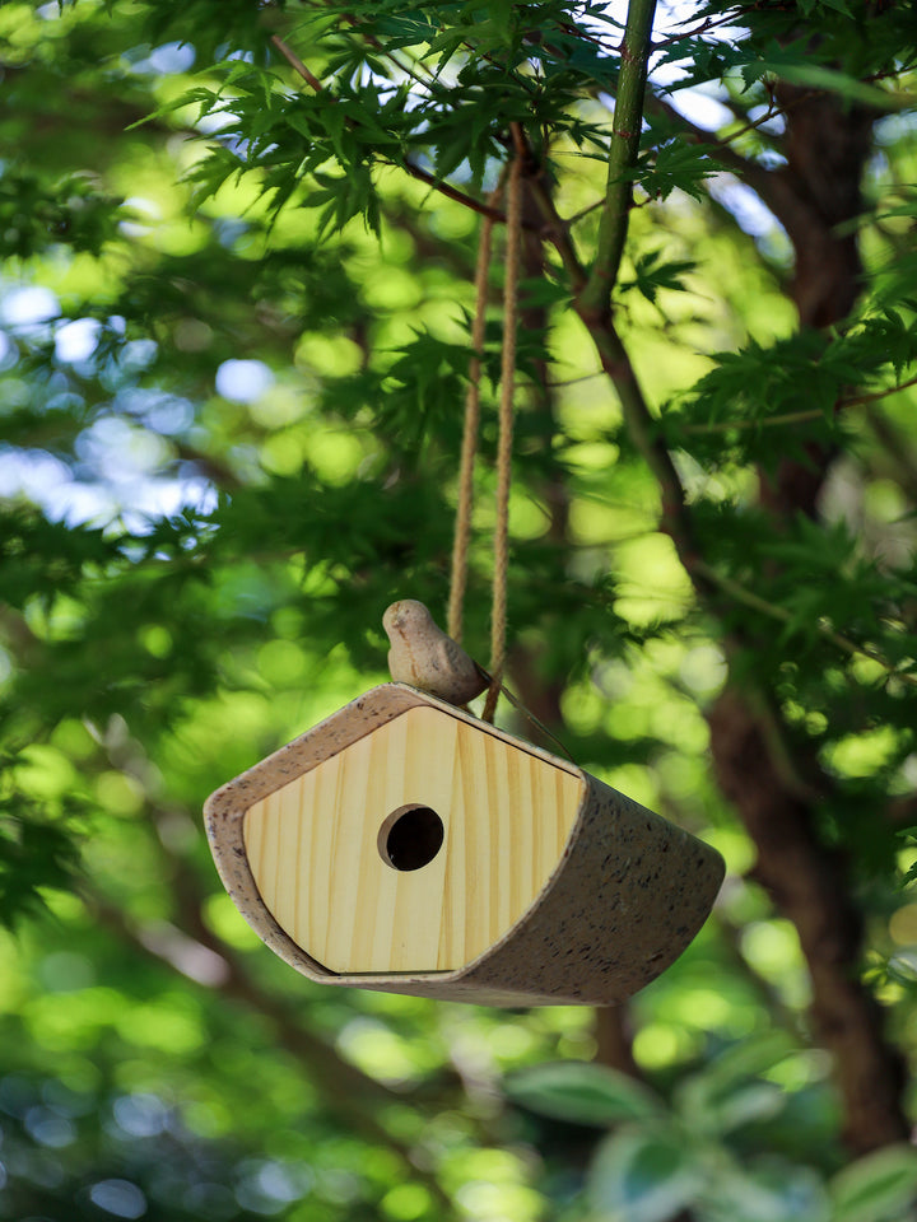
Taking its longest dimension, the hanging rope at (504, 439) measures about 0.288 m.
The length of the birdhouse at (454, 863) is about 0.246 m.
